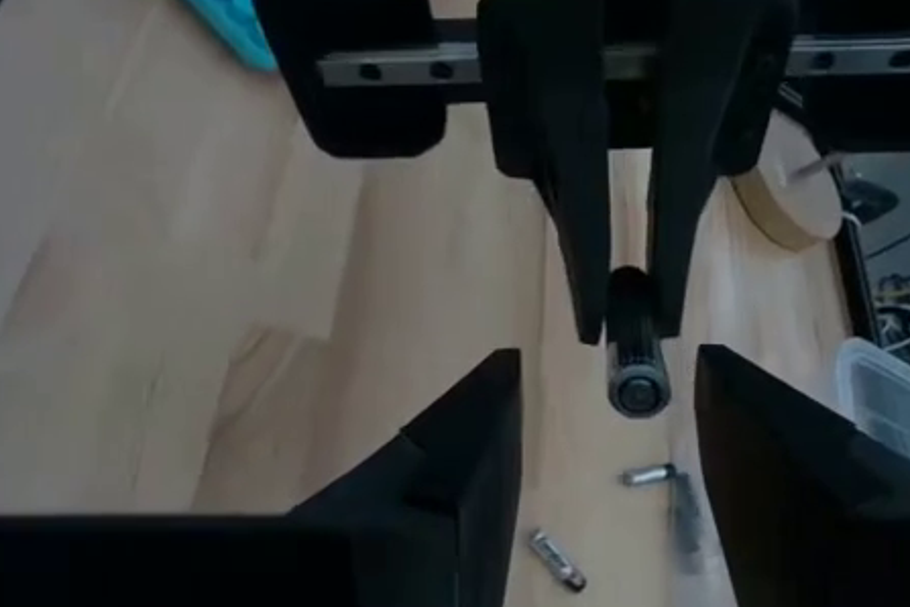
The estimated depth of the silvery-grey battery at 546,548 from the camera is 372 mm.
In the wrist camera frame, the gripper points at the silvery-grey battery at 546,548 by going down.
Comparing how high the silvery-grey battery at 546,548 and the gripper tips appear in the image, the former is lower.
